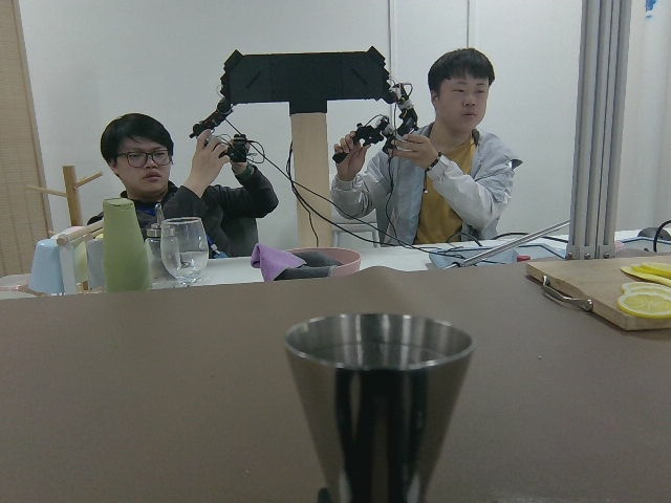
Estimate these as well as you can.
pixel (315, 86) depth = 127.3cm
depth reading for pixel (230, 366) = 46.2cm
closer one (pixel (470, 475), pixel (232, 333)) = pixel (470, 475)
